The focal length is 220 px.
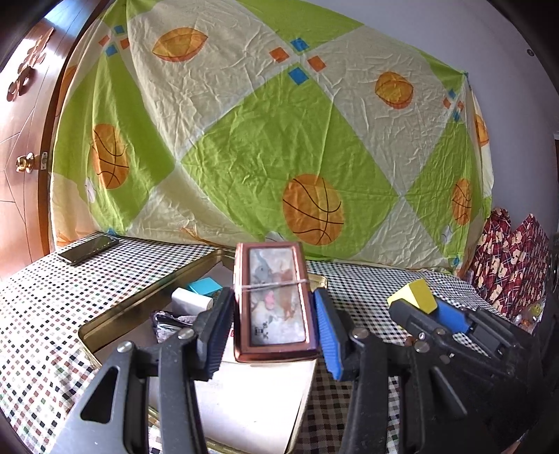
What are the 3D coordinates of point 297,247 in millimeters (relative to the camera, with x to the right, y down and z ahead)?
(15, 5, 131)

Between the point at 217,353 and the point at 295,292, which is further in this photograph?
the point at 295,292

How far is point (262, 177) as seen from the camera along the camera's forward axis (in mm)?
436

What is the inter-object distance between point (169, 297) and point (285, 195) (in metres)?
0.311

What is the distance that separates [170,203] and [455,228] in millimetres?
850

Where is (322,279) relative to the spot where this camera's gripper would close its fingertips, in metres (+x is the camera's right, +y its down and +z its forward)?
(0.077, 0.030, 0.194)

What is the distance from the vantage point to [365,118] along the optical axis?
416mm

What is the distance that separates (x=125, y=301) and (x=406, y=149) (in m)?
0.644

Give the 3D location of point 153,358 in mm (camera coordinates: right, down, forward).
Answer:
(-48, 48, 65)

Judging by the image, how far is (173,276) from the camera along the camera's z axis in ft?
0.848

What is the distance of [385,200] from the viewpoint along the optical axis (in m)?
0.478

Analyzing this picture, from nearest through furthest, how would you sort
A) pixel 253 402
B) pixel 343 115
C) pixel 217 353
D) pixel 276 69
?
pixel 217 353
pixel 253 402
pixel 276 69
pixel 343 115

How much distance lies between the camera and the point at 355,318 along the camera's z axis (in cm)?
31.0

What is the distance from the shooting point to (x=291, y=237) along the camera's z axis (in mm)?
486

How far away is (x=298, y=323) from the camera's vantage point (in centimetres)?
10.2

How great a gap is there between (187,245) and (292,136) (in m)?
0.348

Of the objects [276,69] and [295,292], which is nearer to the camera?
[295,292]

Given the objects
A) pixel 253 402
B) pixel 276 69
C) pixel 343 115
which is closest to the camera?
pixel 253 402

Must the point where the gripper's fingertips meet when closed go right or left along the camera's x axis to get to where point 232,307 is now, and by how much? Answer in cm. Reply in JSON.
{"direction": "left", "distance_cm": 2.1}

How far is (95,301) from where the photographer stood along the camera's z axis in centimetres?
21.7

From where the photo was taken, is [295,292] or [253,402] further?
[253,402]

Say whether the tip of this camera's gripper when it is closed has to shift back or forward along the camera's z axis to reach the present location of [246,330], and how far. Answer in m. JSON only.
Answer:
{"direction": "back", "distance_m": 0.033}

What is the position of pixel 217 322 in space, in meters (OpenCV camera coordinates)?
(-0.024, 0.036, 0.085)

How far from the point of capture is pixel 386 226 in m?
0.499

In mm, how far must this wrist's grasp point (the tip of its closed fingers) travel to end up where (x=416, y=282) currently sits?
108

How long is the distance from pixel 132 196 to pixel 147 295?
32.2 cm

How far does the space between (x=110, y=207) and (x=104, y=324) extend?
1.242ft
